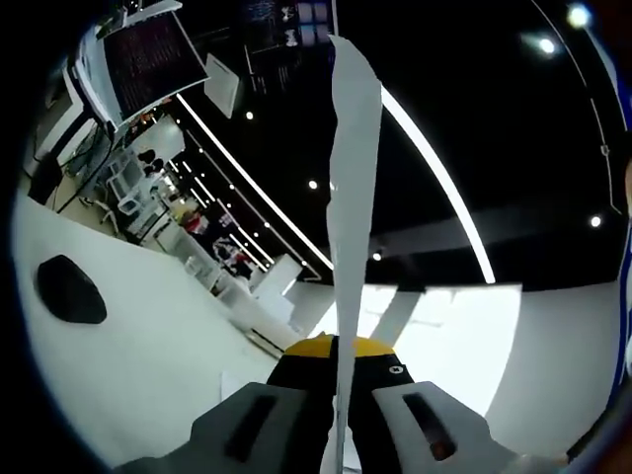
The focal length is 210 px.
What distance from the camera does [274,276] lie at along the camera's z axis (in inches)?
222.98

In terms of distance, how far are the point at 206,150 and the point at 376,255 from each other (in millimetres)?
5012

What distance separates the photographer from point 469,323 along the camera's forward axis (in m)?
2.206

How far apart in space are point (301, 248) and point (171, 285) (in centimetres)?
504.6

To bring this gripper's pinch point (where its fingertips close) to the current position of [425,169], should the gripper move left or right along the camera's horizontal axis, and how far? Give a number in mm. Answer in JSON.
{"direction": "right", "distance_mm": 994}

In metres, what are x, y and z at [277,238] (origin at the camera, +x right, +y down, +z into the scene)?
(-1.601, 0.026, 5.765)

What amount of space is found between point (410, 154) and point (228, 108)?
2657mm

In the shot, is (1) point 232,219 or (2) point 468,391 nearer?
(2) point 468,391

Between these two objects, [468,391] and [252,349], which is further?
[468,391]

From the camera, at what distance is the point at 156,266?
0.443 m

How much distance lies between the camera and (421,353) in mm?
2406

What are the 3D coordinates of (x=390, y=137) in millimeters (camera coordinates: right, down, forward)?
(608, -1082, 2023)

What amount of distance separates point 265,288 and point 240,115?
4364 mm

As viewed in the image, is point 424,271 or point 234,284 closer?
point 234,284

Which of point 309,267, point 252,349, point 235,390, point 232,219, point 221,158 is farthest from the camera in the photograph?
point 309,267

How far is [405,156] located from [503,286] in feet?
7.436

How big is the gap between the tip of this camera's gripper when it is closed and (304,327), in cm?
533.8

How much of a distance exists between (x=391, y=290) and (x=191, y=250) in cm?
362.3

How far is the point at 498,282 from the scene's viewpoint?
2.281 m

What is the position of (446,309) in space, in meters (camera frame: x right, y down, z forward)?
(1.682, 1.078, 2.668)

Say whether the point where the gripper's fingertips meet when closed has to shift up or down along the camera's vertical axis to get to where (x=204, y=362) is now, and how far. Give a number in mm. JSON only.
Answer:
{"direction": "down", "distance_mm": 158}

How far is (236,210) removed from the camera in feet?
18.863

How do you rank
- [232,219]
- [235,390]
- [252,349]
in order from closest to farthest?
[235,390] → [252,349] → [232,219]

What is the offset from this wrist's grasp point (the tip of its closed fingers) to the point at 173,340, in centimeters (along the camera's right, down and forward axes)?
(-25.1, 11.1, 9.9)

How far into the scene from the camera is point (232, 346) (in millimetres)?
465

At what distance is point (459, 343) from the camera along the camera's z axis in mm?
2098

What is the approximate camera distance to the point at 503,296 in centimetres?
207.1
